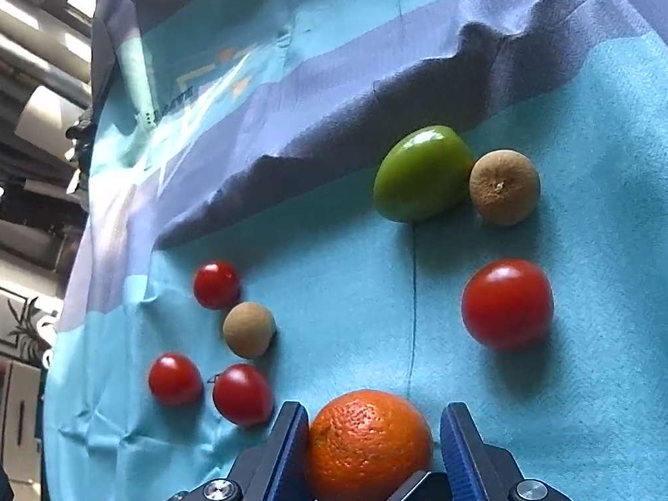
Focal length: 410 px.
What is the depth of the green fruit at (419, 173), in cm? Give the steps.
Real size ≈ 3.2 cm
Edges: (401, 140), (441, 212)
Size in pixels = √((441 − 401)² + (212 − 140)²) = 82 px
Depth = focal length × real size / size in pixels = 410 × 3.2 / 82 = 16.0 cm
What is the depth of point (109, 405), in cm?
28.3
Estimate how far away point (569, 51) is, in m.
0.121
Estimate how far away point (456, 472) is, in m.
0.095
